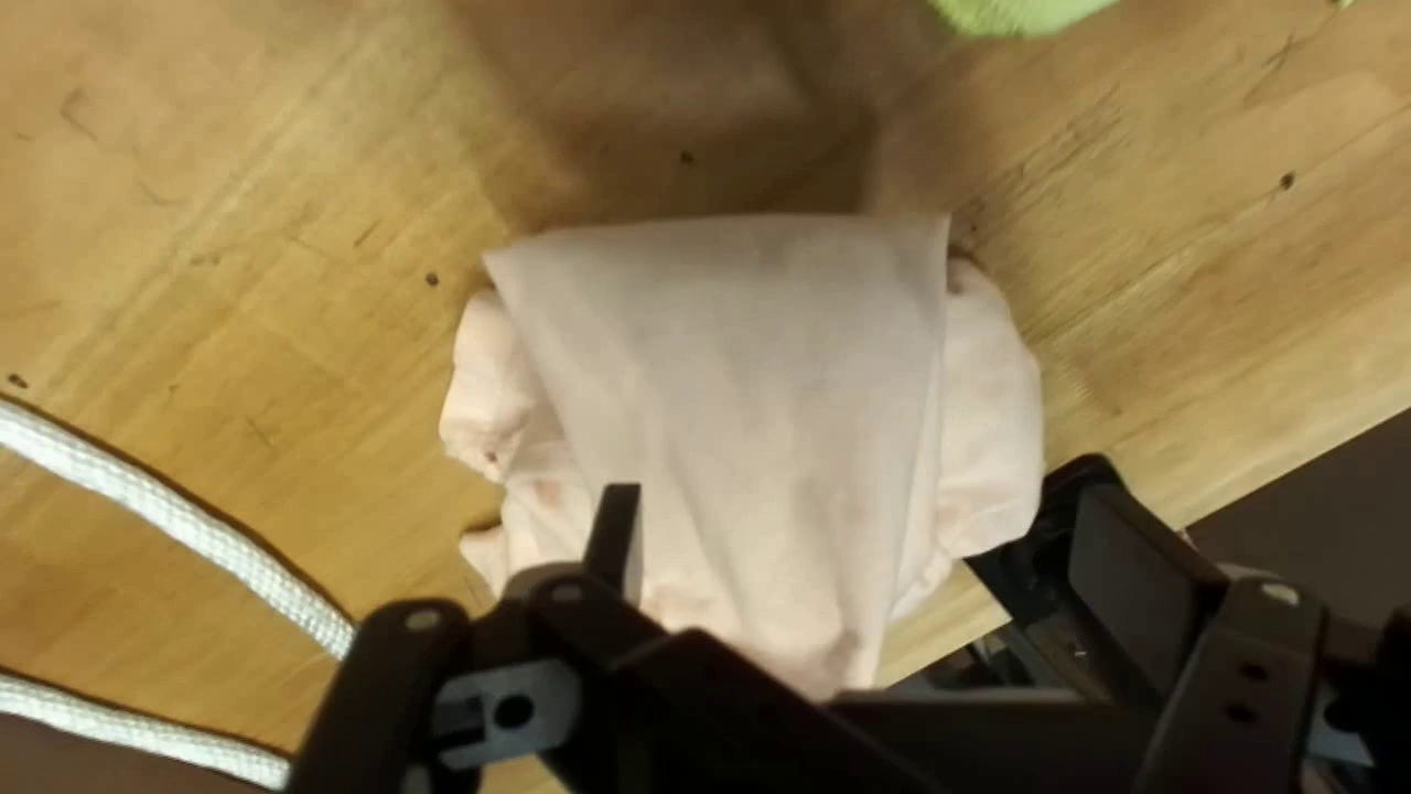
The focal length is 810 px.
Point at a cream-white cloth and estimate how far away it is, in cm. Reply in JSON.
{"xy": [756, 362], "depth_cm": 21.1}
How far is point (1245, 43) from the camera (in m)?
0.257
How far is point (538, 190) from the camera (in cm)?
25.8
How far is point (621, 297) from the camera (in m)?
0.206
